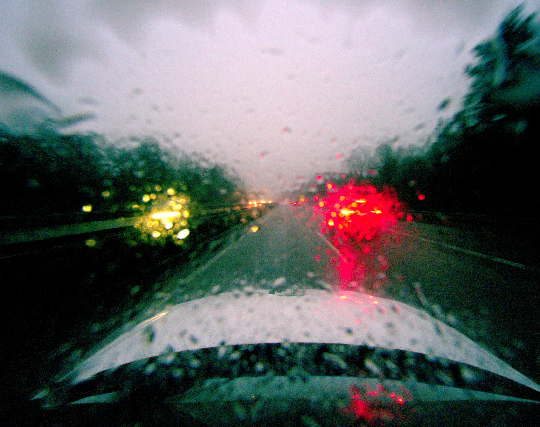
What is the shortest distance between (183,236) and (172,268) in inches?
163

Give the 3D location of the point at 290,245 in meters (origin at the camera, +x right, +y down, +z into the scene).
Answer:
(0.73, 1.10, 8.16)

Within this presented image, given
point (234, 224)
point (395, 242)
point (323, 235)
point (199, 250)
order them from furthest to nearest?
point (234, 224)
point (323, 235)
point (395, 242)
point (199, 250)

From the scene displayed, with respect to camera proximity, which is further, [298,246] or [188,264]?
[298,246]

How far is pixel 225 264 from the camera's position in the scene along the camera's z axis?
600 cm

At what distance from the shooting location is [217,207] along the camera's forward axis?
1383cm

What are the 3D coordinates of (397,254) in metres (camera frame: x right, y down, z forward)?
(3.41, 1.09, 6.12)

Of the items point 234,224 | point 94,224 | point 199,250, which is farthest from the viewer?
point 234,224

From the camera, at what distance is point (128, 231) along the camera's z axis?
20.4 feet

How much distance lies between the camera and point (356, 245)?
8388mm

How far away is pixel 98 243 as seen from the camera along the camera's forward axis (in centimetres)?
494

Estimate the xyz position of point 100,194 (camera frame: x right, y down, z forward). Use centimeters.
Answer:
(-2727, -309, 3957)

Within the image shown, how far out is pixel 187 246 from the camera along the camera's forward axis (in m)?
7.73

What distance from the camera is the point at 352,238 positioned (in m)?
8.85

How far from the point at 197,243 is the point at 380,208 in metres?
6.86

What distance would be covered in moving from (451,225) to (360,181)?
8.03m

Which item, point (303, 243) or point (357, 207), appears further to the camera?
point (357, 207)

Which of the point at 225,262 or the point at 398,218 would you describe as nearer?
the point at 225,262

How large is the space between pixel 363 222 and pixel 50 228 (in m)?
8.57

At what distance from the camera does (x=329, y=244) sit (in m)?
8.21

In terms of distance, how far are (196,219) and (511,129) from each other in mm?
19275

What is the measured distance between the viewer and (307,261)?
5.94 m

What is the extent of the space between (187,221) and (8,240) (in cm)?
637
